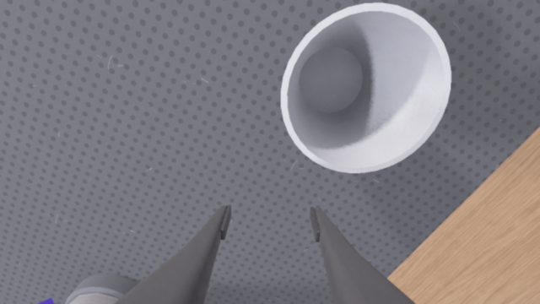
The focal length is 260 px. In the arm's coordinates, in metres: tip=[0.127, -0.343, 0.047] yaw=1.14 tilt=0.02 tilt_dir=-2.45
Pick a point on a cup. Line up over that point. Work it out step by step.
Cup: at (365, 88)
Spot straight below the gripper: (274, 131)
Gap right in the picture ~ 0.070 m
Gap up in the picture ~ 0.040 m
Picture right, in the arm's axes = (cos(yaw), sin(yaw)) = (cos(1.14), sin(1.14)) = (0.418, 0.909)
Picture up, in the arm's axes = (-sin(yaw), cos(yaw)) = (-0.909, 0.418)
Move = gap right * picture right + gap up * picture up = 0.070 * (0.418, 0.909) + 0.040 * (-0.909, 0.418) = (-0.007, 0.080) m
Goal = tip + move = (0.127, -0.343) + (-0.007, 0.080) = (0.120, -0.263) m
Length of the move = sqrt((-0.007)**2 + 0.080**2) = 0.080 m
Lined up before moving (within 0.02 m)? 0.080 >= 0.02, so no
